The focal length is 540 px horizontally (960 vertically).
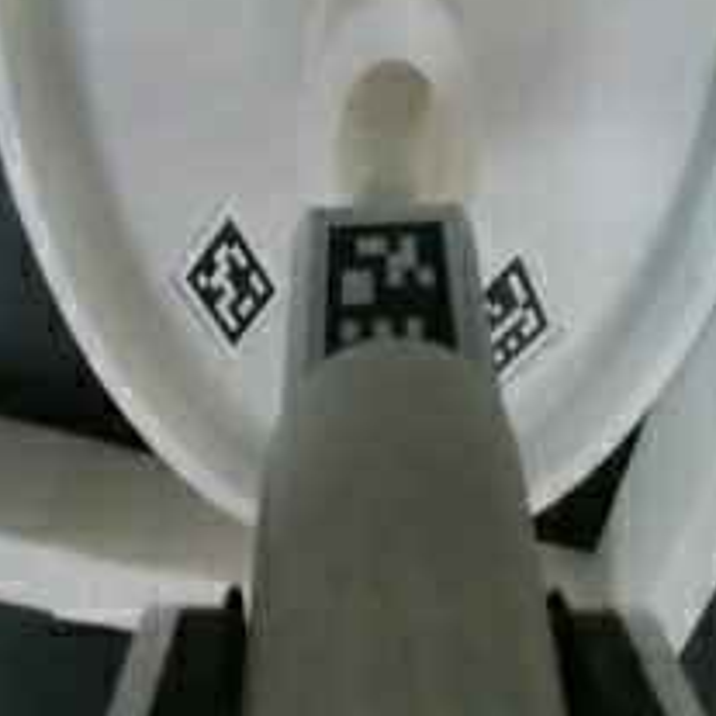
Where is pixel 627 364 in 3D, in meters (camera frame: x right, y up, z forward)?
(0.088, -0.001, 0.178)

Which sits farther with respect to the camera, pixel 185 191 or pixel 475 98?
pixel 185 191

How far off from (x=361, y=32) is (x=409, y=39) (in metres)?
0.01

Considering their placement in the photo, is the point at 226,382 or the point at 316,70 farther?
the point at 226,382

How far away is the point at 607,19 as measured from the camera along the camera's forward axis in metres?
0.14

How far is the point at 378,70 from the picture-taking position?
128mm

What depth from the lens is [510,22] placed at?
0.14m

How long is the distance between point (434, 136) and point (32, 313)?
0.436ft

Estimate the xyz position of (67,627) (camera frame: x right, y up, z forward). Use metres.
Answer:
(-0.119, -0.062, 0.226)

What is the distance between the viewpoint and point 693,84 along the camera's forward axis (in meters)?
0.15

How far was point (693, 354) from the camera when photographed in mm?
173

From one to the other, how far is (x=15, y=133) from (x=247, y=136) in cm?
5.6

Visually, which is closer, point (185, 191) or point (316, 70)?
point (316, 70)

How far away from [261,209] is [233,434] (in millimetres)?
44

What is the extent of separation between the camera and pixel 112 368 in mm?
157

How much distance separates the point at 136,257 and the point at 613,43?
0.14m

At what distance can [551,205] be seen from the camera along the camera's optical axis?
16.5cm

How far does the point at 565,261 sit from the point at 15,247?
171mm

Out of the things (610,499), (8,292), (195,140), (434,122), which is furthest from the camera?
(610,499)

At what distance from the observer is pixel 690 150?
15.8 cm

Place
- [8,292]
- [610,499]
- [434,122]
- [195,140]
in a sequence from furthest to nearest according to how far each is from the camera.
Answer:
[610,499], [8,292], [195,140], [434,122]

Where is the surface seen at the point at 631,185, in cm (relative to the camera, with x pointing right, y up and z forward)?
(8.1, 2.9, 16.2)

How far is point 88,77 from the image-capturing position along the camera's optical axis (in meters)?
0.14
